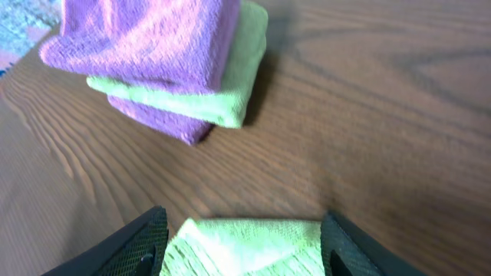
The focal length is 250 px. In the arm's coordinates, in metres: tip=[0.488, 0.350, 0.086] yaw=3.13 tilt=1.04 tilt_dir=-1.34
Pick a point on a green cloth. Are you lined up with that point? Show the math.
Green cloth: pixel (219, 108)
Spot straight below the gripper: (293, 255)
Gap right in the image ≈ -0.046 m
Gap up in the image ≈ 0.112 m
Image right, in the arm's axes = (cos(yaw), sin(yaw)) = (cos(3.13), sin(3.13)) = (-1.000, 0.012)
Image up, in the arm's axes = (-sin(yaw), cos(yaw)) = (-0.012, -1.000)
Move = gap right × image right + gap up × image up = -0.046 × (-1.000, 0.012) + 0.112 × (-0.012, -1.000) = (0.045, -0.113) m
Goal = tip + move = (0.488, 0.350) + (0.045, -0.113) = (0.533, 0.237) m
Length of the move = √(0.045² + (-0.113)²) = 0.122 m
Lined up (within 0.02 m)? 0.122 ≥ 0.02, so no
